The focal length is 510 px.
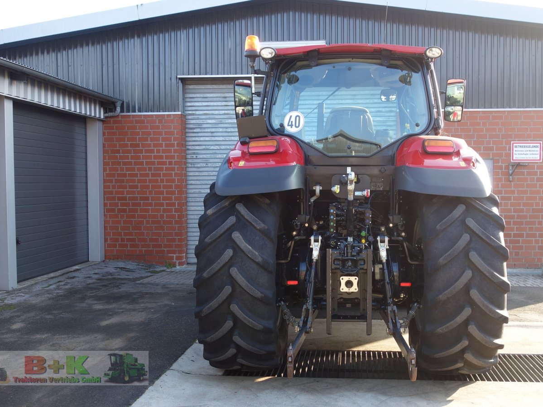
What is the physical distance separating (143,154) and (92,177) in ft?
3.60

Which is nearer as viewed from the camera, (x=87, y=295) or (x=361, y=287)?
(x=361, y=287)

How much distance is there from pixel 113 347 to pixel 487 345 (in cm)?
342

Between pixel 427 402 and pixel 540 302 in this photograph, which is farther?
pixel 540 302

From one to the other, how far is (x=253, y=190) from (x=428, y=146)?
1.31 metres

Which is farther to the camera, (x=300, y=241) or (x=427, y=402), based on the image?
(x=300, y=241)

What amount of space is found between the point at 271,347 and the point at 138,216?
7.12 m

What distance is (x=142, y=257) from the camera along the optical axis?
10.3 meters

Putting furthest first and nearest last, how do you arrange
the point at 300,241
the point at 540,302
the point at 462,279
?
the point at 540,302 → the point at 300,241 → the point at 462,279

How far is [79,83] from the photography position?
34.3 ft

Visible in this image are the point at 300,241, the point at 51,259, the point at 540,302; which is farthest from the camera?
the point at 51,259

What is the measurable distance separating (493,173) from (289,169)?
7.03 meters

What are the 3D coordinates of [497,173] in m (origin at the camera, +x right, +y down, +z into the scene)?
(4.27, -0.57, 9.43)

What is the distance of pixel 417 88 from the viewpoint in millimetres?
4354

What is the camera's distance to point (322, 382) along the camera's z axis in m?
3.96

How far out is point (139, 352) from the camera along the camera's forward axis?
4.87m

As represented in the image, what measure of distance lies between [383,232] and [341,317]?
79 centimetres

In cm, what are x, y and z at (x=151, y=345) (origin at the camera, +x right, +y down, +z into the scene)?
(-116, 138, 510)

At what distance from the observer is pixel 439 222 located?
356 centimetres

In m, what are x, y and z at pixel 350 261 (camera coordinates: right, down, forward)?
(0.56, 0.42, 3.63)

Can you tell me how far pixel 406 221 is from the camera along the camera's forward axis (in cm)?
429

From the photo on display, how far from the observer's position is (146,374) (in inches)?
169

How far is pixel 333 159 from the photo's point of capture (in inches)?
161
